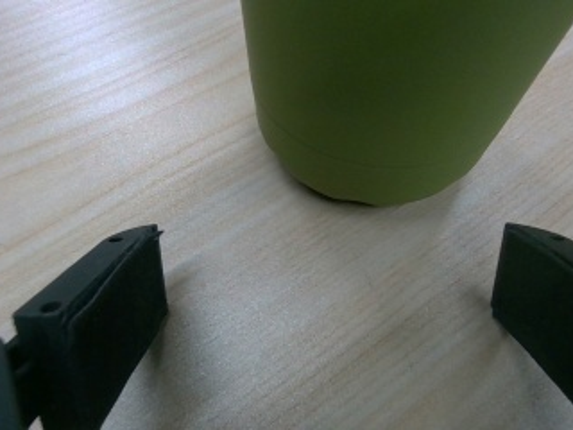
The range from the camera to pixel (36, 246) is 11 cm.
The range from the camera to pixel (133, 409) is 9 cm.
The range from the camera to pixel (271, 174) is 12 cm.
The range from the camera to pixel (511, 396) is 9 cm.
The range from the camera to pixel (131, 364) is 8 cm.
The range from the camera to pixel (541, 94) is 14 cm.
